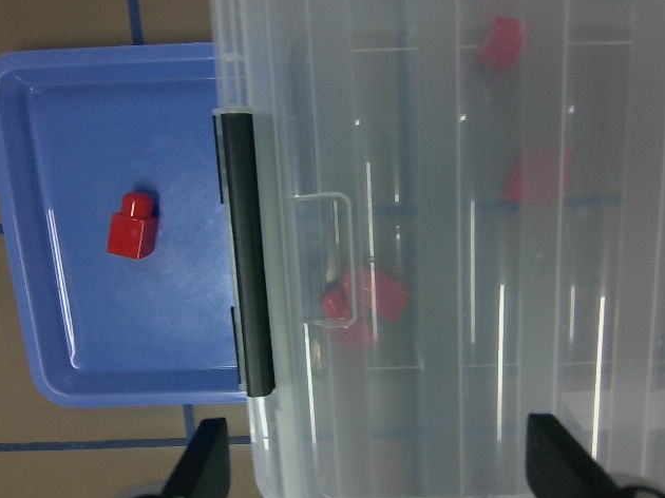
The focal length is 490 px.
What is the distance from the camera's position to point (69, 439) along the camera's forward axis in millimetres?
518

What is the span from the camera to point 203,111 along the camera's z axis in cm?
44.7

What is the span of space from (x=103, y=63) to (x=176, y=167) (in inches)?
4.07

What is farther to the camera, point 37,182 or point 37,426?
point 37,426

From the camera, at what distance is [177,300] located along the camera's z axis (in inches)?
19.02

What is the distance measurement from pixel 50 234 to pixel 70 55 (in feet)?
0.55

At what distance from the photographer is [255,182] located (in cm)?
28.9

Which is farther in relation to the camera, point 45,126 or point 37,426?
point 37,426

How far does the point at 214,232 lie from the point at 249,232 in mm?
190

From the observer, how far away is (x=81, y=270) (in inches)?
18.88

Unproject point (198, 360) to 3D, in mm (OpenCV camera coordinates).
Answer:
(-135, 112, 495)

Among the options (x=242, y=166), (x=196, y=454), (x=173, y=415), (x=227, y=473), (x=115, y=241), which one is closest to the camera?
(x=196, y=454)

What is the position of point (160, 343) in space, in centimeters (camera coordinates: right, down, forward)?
(-17.2, 9.5, 49.2)

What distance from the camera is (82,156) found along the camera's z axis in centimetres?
45.8

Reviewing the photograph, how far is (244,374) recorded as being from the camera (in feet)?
1.00

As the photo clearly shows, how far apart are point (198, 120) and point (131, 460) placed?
36.2cm

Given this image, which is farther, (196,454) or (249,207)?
(249,207)

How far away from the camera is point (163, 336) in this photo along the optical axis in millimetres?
491

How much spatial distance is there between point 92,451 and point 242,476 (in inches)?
6.35

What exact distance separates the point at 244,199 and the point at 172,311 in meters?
0.24

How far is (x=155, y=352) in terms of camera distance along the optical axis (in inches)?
19.48

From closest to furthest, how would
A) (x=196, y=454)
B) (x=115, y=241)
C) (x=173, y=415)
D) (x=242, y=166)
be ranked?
1. (x=196, y=454)
2. (x=242, y=166)
3. (x=115, y=241)
4. (x=173, y=415)

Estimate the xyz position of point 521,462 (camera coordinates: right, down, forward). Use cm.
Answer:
(12.5, 14.2, 32.2)
